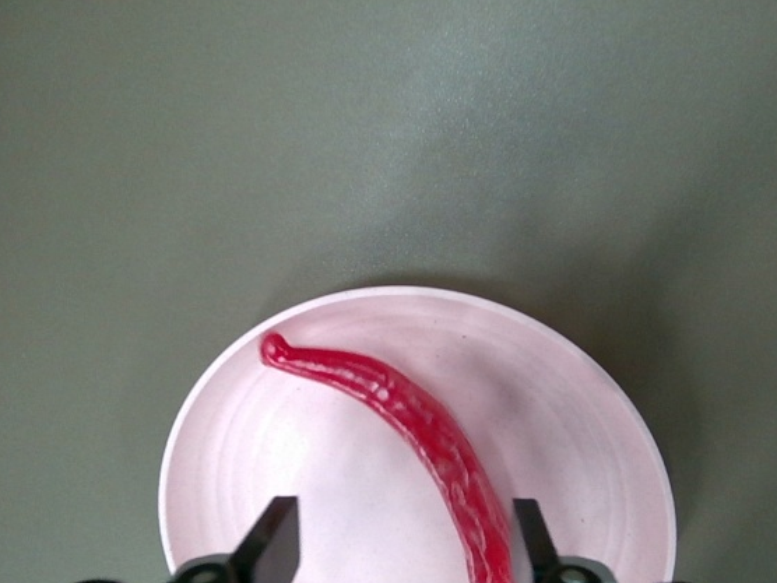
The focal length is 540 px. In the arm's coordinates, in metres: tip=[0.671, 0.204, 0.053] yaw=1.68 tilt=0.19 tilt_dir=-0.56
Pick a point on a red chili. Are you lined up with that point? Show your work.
Red chili: pixel (421, 445)
Where the gripper would land: (425, 453)
Offset right in the picture ≈ -0.002 m
Offset up in the picture ≈ 0.003 m
Picture right, in the arm's axes = (cos(yaw), sin(yaw)) = (cos(1.68), sin(1.68)) = (-0.109, 0.994)
Picture up, in the arm's axes = (-sin(yaw), cos(yaw)) = (-0.994, -0.109)
Move = offset right × picture right + offset up × picture up = -0.002 × (-0.109, 0.994) + 0.003 × (-0.994, -0.109) = (-0.003, -0.002) m
Goal = tip + move = (0.671, 0.204) + (-0.003, -0.002) = (0.668, 0.202) m
Length of the move = √((-0.003)² + (-0.002)²) = 0.004 m
Lined up (within 0.02 m)? 0.004 < 0.02, so yes
